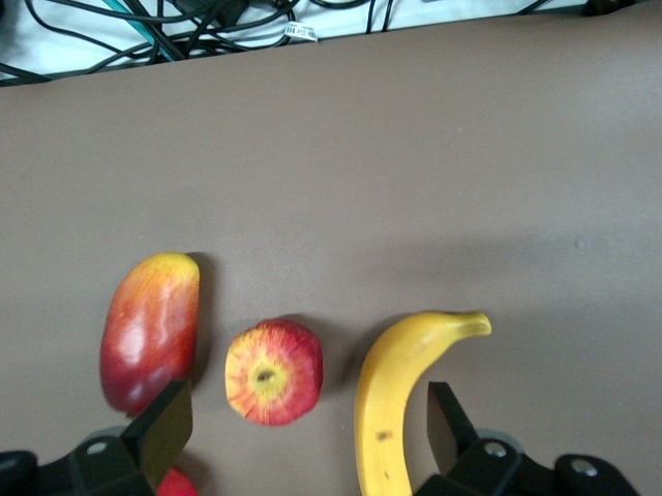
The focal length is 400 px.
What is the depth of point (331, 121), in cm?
33.0
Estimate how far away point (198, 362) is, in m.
0.33
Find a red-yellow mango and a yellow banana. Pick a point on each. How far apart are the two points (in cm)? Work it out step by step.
Red-yellow mango: pixel (151, 331), depth ≈ 27.6 cm
Yellow banana: pixel (398, 403), depth ≈ 27.8 cm
Difference in the image plane ≈ 17.9 cm
Depth difference = 27.8 - 27.6 = 0.2 cm
Total distance = √(difference in the image plane² + depth difference²) = √(17.9² + 0.2²) = 17.9 cm
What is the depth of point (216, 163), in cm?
33.4
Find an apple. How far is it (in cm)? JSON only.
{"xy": [275, 372], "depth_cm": 25.9}
